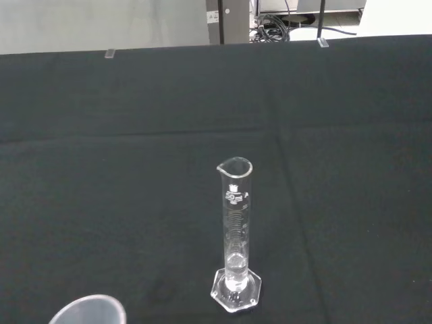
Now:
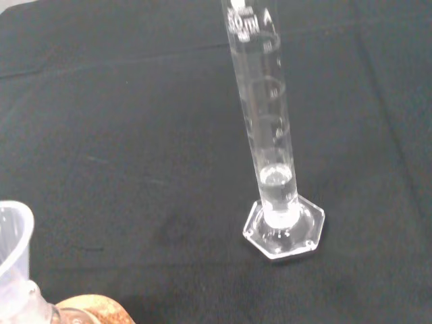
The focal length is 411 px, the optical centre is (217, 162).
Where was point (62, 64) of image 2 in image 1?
[39, 134]
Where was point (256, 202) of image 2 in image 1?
[218, 271]
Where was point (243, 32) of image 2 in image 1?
[233, 200]
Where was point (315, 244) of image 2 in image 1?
[256, 301]
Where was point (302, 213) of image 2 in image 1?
[248, 280]
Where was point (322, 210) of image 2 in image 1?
[260, 278]
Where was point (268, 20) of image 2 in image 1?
[247, 195]
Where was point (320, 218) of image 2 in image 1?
[259, 283]
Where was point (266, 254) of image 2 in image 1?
[227, 309]
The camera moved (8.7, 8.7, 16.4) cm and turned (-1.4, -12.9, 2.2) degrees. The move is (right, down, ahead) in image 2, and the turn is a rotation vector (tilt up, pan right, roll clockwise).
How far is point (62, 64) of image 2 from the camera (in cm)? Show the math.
In image 1: (39, 134)
Lens distortion: small
Corrected for the turn = (39, 134) rotated by (1.4, 12.9, -2.2) degrees = (139, 131)
Parallax in x = 139 - 62 = 77 px
Pixels from centre = 139 - 217 = -78 px
Depth = (focal length * move right - pixels from centre * move ahead) / parallax = (411 * 8.7 - (-78) * 16.4) / 77 = (3575.7 - (-1279.2)) / 77 = 4854.9 / 77 = 63.1 cm
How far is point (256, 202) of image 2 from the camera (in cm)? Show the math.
In image 1: (218, 271)
Lens distortion: small
Corrected for the turn = (218, 271) rotated by (1.4, 12.9, -2.2) degrees = (316, 261)
Parallax in x = 316 - 256 = 60 px
Pixels from centre = 316 - 217 = 99 px
Depth = (focal length * move right - pixels from centre * move ahead) / parallax = (411 * 8.7 - 99 * 16.4) / 60 = (3575.7 - 1623.6) / 60 = 1952.1 / 60 = 32.5 cm
